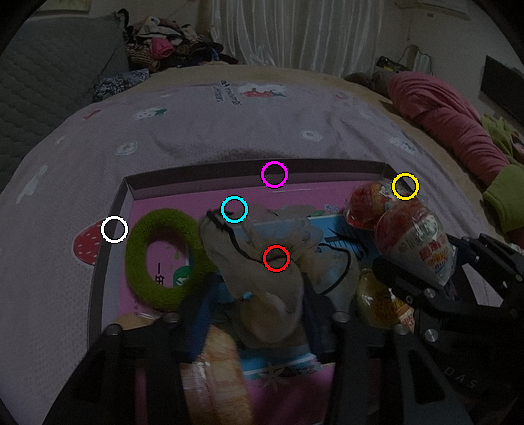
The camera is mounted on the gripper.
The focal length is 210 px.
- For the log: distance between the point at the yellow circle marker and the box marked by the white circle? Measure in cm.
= 30.3
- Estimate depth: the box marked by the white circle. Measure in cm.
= 13.8
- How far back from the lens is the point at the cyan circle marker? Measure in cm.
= 18.6
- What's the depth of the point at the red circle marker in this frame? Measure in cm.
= 10.6
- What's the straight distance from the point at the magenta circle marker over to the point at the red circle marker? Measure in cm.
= 12.1
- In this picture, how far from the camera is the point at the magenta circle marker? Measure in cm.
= 20.9
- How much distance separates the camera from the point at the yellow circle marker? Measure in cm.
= 20.4
